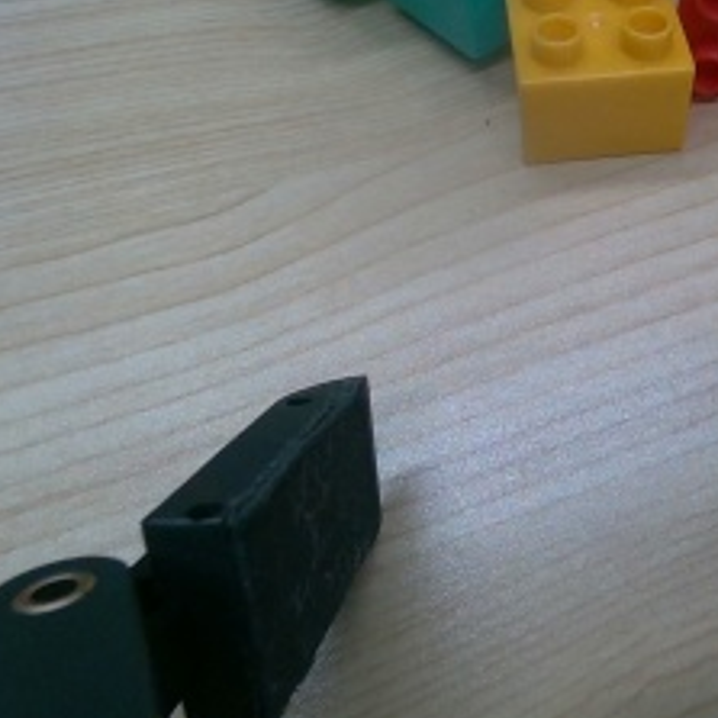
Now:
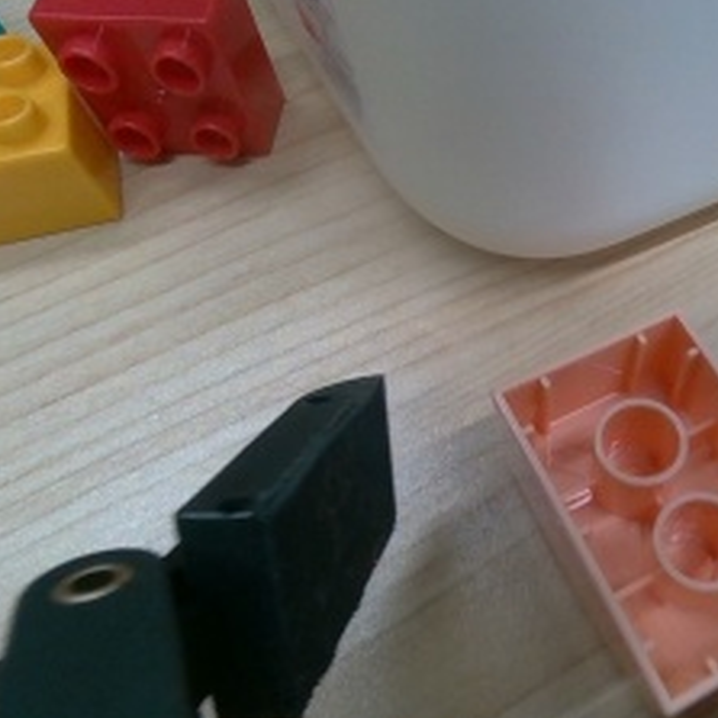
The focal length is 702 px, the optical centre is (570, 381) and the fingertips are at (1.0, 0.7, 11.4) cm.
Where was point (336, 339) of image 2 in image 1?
out of view
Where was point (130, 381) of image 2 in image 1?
out of view
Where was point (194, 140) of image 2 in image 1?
out of view
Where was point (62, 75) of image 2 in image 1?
out of view
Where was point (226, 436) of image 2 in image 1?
out of view
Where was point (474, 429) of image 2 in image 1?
out of view
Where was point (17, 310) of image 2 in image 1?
[599, 226]
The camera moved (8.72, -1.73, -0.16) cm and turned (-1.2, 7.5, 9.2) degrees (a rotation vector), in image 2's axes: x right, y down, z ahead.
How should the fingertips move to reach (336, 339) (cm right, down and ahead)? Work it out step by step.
In image 1: out of view, so can't triangulate
Depth by eye ~ 13.0 cm
Right of the camera = (x - centre x) * depth / focal length = (336 - 570) * 13.0 / 702 = -4.3 cm
Down from the camera = (y - centre y) * depth / focal length = (339 - 381) * 13.0 / 702 = -0.8 cm
From the fingertips = (right, down, depth) - fingertips = (-4.3, -0.8, 13.0) - (1.0, 0.7, 11.4) = (-5.3, -1.5, 1.6) cm
If I closed now, would that point be between the fingertips? no
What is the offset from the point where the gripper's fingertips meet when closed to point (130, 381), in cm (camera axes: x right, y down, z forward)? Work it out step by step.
In image 1: out of view, so can't triangulate
Depth by eye ~ 12.4 cm
Right of the camera = (x - centre x) * depth / focal length = (130 - 570) * 12.4 / 702 = -7.8 cm
Down from the camera = (y - centre y) * depth / focal length = (381 - 381) * 12.4 / 702 = 0.0 cm
From the fingertips = (right, down, depth) - fingertips = (-7.8, 0.0, 12.4) - (1.0, 0.7, 11.4) = (-8.8, -0.7, 1.0) cm
If I closed now, would that point be between the fingertips? no
